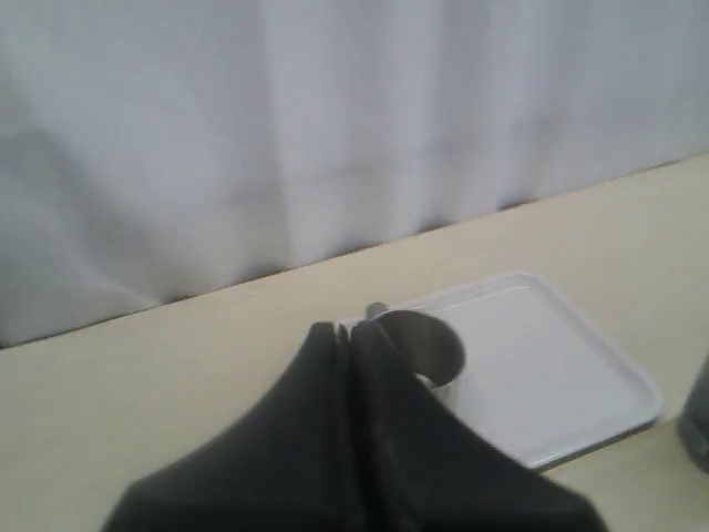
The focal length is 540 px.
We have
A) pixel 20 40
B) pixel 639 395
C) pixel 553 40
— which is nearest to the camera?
pixel 20 40

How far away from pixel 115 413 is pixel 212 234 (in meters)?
0.184

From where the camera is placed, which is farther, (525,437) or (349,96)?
(349,96)

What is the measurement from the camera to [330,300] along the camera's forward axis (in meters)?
0.606

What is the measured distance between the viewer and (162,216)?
0.509m

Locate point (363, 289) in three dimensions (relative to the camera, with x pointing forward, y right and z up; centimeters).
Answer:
(61.9, 1.3, -5.5)

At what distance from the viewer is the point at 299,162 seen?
21.00 inches

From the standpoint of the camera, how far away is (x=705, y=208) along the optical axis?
716 mm

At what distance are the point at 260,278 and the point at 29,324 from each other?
0.234m

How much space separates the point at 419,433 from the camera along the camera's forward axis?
0.073m

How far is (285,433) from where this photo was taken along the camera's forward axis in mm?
71

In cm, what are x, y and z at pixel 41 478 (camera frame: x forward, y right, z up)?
(45.0, -25.4, -19.3)

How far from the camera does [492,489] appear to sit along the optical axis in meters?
0.058

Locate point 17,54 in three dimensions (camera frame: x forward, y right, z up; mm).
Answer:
(390, -238, 132)

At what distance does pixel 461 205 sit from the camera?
663 millimetres

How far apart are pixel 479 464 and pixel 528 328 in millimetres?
523

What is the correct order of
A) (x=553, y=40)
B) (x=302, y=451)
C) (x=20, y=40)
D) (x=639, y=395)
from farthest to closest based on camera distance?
(x=553, y=40) → (x=639, y=395) → (x=20, y=40) → (x=302, y=451)

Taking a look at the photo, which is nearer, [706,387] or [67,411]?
[706,387]

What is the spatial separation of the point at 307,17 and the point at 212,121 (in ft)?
0.391

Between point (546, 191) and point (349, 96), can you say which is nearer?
point (349, 96)

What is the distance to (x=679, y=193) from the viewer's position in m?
0.748

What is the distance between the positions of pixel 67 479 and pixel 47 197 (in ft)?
0.756

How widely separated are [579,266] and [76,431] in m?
0.544
